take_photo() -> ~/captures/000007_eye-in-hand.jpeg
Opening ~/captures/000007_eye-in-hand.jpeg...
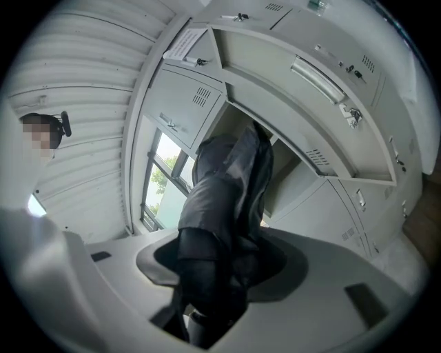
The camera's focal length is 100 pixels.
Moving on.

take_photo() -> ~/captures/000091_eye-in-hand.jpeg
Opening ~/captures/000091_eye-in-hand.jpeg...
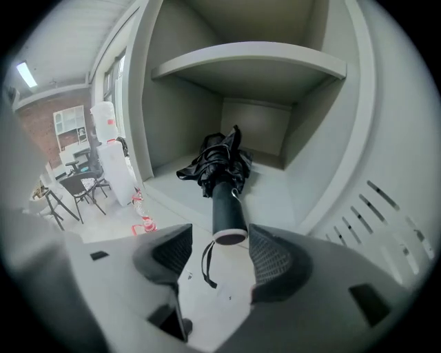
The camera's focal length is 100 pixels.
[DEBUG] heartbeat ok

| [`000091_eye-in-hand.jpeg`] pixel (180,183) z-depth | 17.8 cm |
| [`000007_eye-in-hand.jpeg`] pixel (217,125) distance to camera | 41.7 cm |
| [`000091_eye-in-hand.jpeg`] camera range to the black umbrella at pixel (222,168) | 13.4 cm |
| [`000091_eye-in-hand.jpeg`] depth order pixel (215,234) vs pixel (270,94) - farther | pixel (270,94) |
